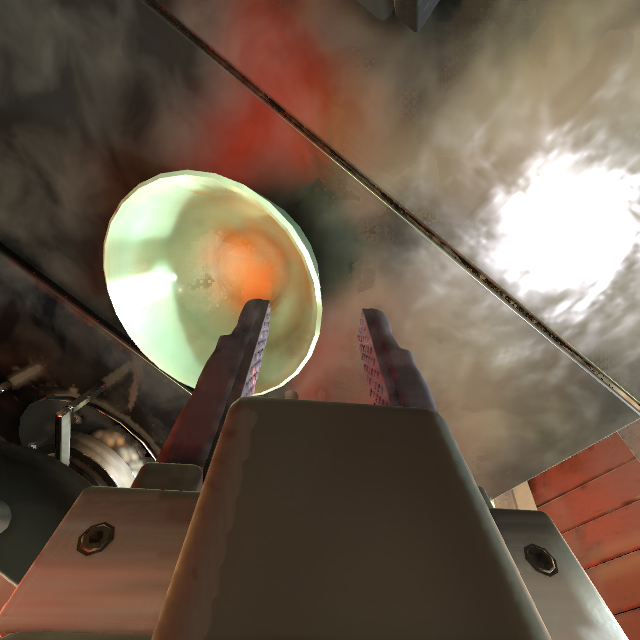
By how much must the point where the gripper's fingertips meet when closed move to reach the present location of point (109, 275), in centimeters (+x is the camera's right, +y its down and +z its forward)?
(-10.9, -2.3, 1.6)

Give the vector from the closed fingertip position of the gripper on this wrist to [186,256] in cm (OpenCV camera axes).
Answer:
(-8.1, -3.9, 4.9)

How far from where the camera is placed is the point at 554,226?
178 millimetres

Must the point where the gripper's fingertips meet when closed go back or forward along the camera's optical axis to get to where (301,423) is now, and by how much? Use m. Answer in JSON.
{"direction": "back", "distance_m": 0.123}

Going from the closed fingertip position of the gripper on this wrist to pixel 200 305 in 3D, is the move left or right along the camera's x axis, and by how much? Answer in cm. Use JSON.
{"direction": "left", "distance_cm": 7.6}

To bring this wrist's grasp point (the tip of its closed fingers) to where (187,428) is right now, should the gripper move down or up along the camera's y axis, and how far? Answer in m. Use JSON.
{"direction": "down", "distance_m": 0.027}

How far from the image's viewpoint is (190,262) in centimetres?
22.1

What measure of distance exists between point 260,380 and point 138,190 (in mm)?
112

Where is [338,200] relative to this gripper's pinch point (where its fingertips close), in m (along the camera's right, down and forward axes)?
(0.013, -0.067, 0.029)

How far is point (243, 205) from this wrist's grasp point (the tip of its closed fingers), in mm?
78

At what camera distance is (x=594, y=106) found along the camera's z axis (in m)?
0.16

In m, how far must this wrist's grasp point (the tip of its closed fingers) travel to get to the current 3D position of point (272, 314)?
0.07

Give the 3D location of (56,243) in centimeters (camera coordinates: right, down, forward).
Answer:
(-19.5, -5.6, 25.8)

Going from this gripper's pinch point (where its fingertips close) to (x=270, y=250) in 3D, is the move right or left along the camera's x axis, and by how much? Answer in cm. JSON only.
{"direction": "left", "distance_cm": 2.8}

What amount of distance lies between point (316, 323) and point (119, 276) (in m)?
0.11

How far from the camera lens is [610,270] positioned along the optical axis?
0.590 feet

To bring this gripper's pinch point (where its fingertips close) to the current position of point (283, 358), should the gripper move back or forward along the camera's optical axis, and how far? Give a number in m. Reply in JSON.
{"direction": "forward", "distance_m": 0.031}

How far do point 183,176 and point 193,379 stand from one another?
0.11 metres

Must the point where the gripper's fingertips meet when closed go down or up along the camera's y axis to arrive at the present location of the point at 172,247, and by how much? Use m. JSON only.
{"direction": "up", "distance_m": 0.043}

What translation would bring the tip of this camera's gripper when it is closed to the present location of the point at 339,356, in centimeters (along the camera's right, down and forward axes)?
(1.6, 2.5, 7.1)
